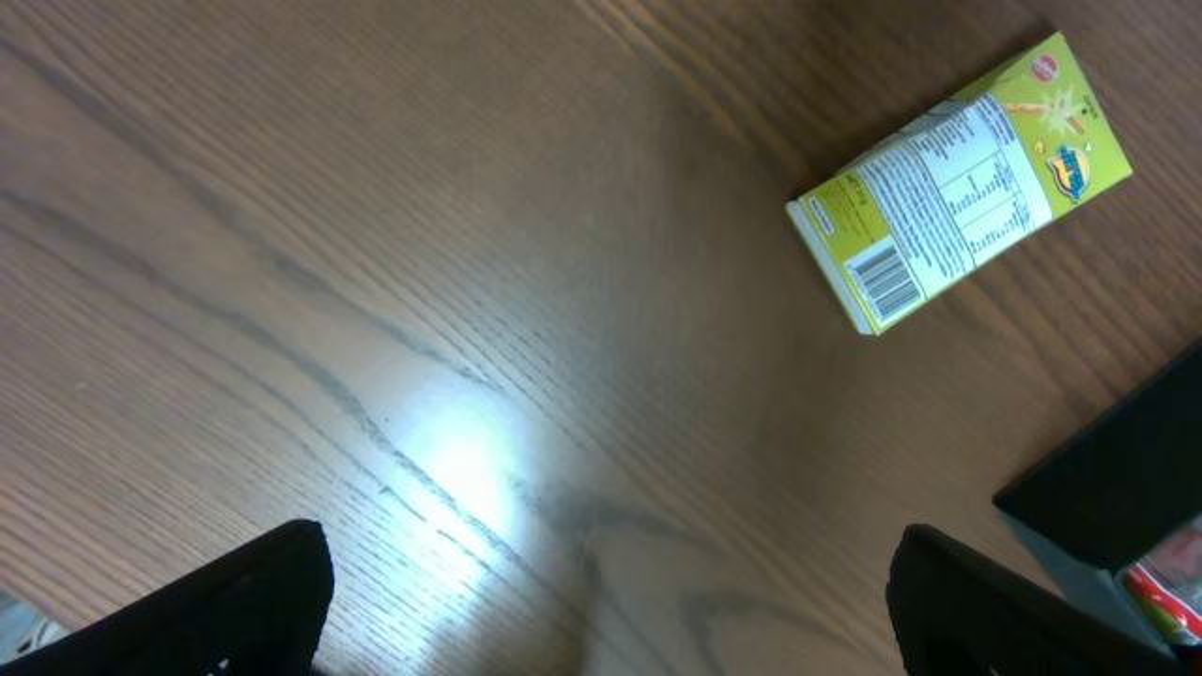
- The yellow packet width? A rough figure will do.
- 3 inches
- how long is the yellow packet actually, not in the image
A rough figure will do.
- 6 inches
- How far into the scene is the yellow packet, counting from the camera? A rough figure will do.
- 11 inches
